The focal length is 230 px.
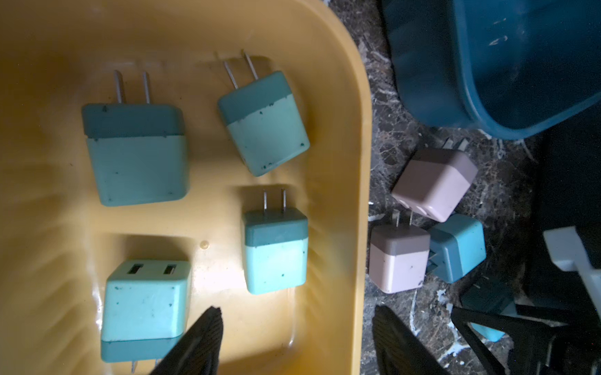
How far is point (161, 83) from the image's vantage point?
0.435ft

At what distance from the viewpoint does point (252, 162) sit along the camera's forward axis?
0.134 meters

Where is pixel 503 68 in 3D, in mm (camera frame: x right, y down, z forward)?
(183, -101, 212)

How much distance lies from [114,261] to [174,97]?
0.331 feet

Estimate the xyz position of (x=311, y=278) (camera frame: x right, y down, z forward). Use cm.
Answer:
(0.8, 6.3, 17.0)

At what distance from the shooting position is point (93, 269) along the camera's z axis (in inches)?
5.37

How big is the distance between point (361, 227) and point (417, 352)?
5.5 cm

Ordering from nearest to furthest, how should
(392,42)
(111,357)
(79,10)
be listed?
1. (79,10)
2. (111,357)
3. (392,42)

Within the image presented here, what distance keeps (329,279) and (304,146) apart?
0.265 ft

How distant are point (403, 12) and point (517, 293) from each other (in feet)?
1.043

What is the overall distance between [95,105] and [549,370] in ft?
1.017

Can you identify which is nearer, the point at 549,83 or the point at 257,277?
the point at 257,277

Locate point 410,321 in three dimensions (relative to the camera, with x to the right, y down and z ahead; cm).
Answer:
(10.8, 12.4, 22.9)

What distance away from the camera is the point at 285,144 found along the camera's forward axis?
0.136 metres

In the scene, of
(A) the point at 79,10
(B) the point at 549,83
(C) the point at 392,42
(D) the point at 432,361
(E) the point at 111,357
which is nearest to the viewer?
(D) the point at 432,361

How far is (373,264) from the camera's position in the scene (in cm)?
19.3

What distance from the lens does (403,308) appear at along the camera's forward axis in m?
0.223

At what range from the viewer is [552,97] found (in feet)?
0.572

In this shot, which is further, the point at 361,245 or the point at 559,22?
the point at 559,22

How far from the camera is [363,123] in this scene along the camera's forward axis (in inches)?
4.24

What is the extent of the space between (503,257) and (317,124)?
26.4cm

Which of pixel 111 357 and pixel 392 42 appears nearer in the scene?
pixel 111 357

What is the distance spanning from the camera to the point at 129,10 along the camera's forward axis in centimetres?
9.5
